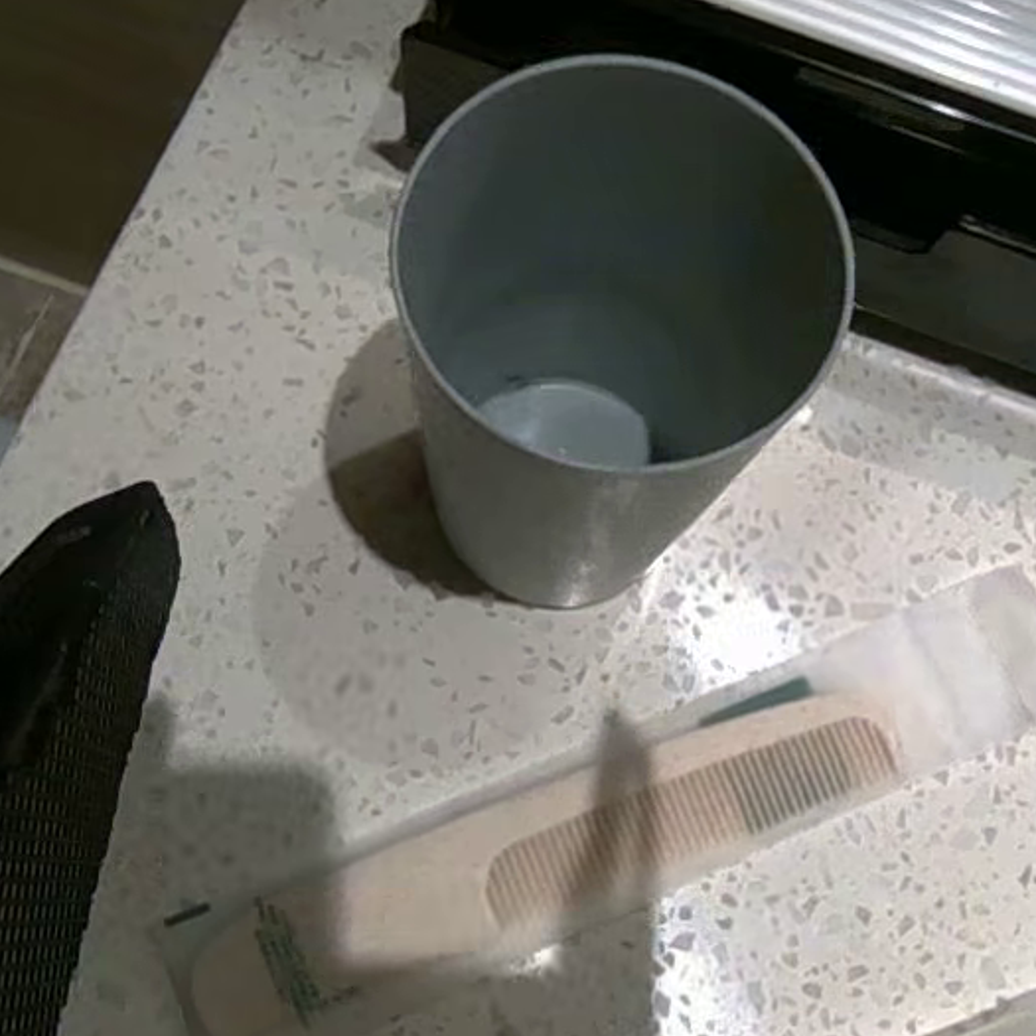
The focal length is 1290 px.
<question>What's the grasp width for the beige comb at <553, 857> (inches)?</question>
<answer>1.2</answer>
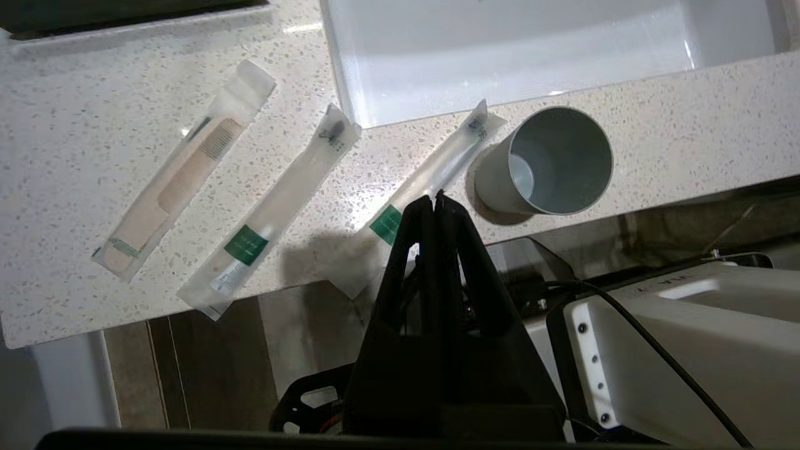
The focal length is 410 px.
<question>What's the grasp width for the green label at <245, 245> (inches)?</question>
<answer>1.0</answer>
